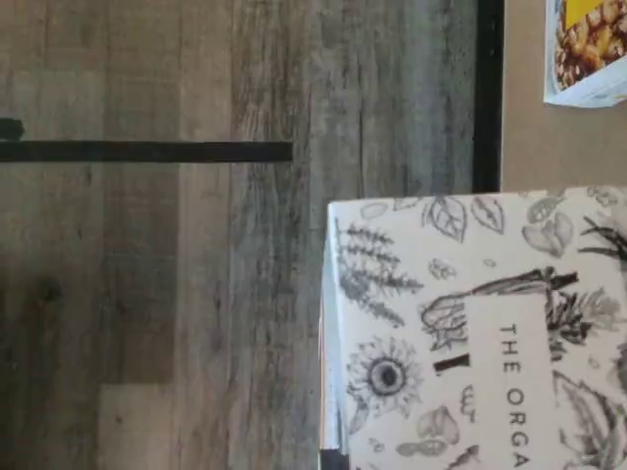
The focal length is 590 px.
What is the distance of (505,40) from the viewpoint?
1.584 ft

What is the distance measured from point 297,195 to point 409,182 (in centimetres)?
10.5

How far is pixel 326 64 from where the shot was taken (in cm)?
54.4

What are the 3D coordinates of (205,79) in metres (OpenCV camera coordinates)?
(-0.106, -0.151, 0.538)

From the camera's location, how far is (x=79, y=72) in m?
0.532

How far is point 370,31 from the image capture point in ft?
1.798

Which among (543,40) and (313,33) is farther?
(313,33)

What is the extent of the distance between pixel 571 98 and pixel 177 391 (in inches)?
16.07

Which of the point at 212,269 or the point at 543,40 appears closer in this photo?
the point at 543,40

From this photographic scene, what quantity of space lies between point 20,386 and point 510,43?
1.664 feet

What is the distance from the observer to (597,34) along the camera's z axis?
394 millimetres

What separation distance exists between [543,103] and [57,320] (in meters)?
0.452

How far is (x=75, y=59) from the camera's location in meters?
0.532

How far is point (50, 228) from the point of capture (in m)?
0.526

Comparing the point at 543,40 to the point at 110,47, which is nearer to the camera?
the point at 543,40

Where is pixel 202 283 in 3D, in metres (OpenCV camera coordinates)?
(-0.108, 0.034, 0.532)

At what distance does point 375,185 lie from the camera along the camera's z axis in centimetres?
54.5

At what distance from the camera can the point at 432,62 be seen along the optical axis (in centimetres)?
55.1

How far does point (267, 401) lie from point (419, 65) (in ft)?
1.111

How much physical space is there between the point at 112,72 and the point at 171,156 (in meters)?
0.091

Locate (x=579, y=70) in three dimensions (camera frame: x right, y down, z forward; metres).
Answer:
(0.182, -0.124, 0.421)
